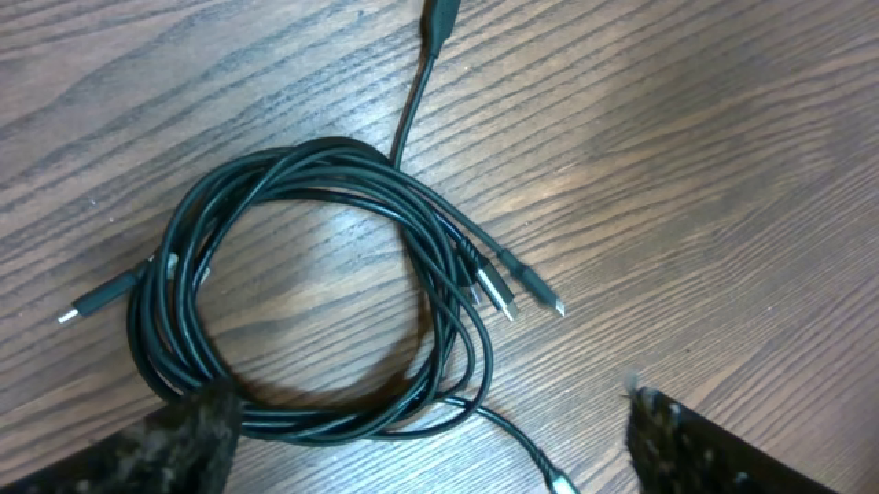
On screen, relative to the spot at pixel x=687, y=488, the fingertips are higher.
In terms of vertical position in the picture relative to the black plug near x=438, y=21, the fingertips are further down.
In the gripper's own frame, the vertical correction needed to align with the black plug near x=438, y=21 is 3.0 in up.
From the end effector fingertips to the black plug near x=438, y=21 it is 6.8 in.
